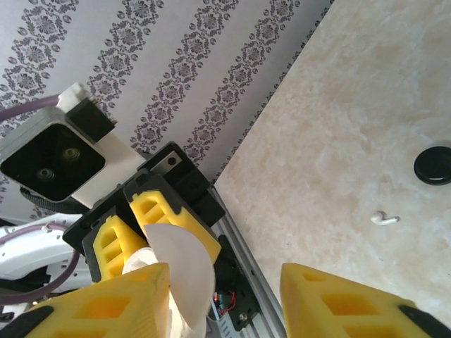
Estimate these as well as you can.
Tell me which is closer to the gripper: the small black disc @ (437, 165) or the lid @ (184, 271).
the lid
